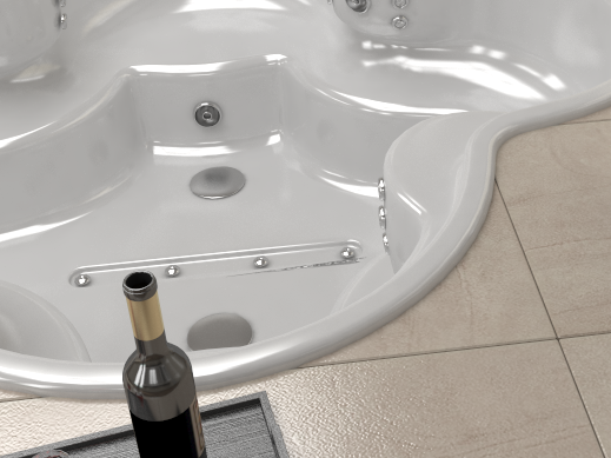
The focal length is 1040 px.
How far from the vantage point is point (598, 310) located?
139 centimetres

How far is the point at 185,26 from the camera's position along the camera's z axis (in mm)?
2973

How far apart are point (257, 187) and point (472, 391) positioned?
1533 mm

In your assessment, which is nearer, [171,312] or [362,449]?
[362,449]

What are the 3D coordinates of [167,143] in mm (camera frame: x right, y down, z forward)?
(-377, -238, 2900)

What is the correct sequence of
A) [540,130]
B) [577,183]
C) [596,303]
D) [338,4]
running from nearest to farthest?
[596,303] < [577,183] < [540,130] < [338,4]

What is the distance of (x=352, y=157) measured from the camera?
2.69 m

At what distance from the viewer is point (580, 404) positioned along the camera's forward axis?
1.26 meters

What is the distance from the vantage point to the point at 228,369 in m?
1.32

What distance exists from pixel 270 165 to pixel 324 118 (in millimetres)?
228

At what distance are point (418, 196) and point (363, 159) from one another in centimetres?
99

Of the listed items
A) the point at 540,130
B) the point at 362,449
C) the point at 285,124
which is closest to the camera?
the point at 362,449

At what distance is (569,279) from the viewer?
144 centimetres

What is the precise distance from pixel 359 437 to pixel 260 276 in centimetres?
125

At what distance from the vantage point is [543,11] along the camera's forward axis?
2.45 metres

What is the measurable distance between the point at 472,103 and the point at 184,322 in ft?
2.88

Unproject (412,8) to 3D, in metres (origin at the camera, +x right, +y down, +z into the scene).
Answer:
(0.26, -0.54, 2.52)

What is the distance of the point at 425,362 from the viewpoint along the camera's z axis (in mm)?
1336

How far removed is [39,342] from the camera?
6.53 feet

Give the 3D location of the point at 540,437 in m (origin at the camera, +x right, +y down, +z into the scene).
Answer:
(0.28, 0.24, 1.23)

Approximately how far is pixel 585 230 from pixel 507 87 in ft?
3.65

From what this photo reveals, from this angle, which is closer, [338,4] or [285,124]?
[338,4]

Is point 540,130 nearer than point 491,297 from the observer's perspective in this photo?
No
